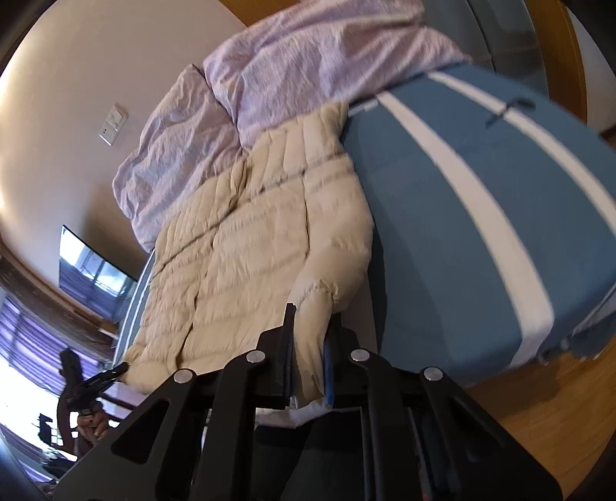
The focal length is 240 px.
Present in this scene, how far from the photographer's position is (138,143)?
658mm

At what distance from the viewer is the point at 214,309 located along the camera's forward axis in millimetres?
264

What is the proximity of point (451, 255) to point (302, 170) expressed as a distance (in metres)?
0.22

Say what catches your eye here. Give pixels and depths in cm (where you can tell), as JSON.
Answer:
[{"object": "jacket", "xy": [250, 251], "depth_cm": 28.4}, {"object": "flat screen", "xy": [92, 265]}, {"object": "crumpled lilac duvet", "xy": [308, 58], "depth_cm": 37.5}]

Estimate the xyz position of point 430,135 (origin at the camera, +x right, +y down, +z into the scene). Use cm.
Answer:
(16.0, -15.1, 25.5)

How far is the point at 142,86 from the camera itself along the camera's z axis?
50.3 centimetres

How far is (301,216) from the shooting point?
0.873 feet

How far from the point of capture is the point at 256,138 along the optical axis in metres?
0.54

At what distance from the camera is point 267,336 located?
0.09m

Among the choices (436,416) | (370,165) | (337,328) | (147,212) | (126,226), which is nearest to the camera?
(436,416)

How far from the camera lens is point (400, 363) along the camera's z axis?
0.14 metres

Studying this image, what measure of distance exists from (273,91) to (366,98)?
207mm

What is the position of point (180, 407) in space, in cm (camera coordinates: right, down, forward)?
(-3.5, 4.4, 4.9)

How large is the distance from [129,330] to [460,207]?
0.80m

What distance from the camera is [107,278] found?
2449 mm

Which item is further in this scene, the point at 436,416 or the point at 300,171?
the point at 300,171

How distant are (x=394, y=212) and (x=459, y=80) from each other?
0.34 metres

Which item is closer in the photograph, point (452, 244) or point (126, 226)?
point (452, 244)
